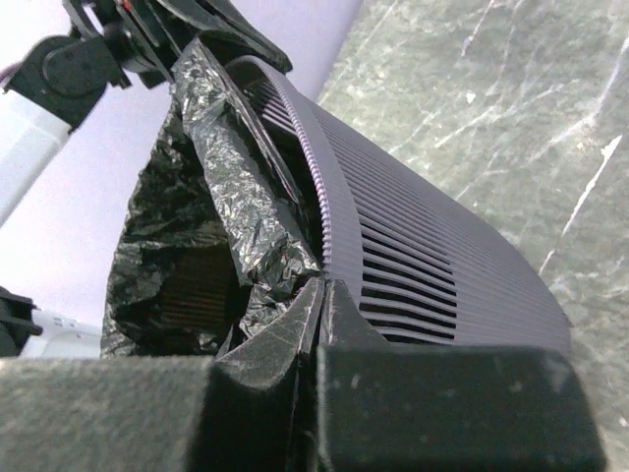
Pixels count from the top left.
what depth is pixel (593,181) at 36.5 cm or so.
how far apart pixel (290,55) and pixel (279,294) Just about 66.0 cm.
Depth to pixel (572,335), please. 35.0 cm, roughly.
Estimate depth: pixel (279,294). It's about 15.9 cm away.
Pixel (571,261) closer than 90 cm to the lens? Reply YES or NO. YES
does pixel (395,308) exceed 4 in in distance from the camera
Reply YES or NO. YES
